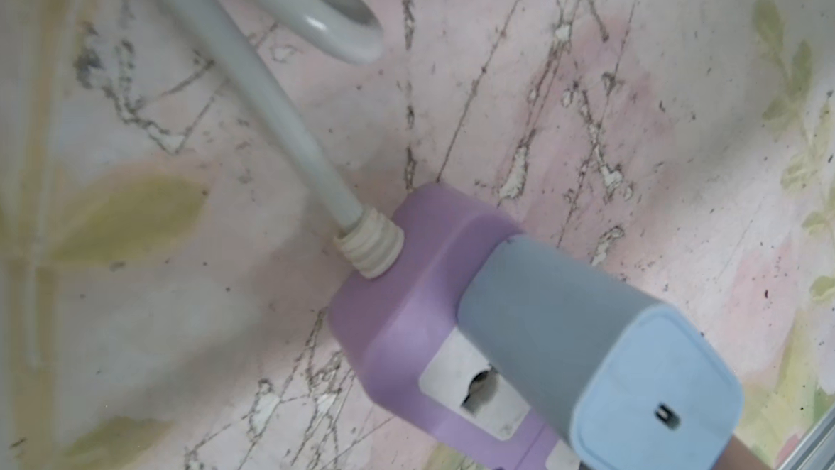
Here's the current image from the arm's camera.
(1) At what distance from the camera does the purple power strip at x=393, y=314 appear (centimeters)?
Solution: 10.2 cm
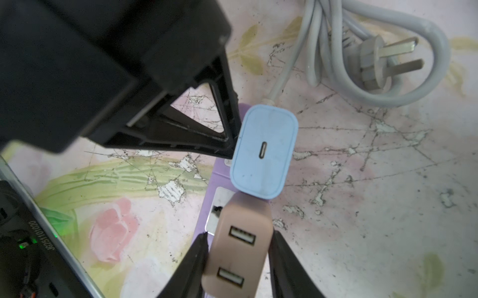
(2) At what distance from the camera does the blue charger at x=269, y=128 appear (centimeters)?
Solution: 8.2 cm
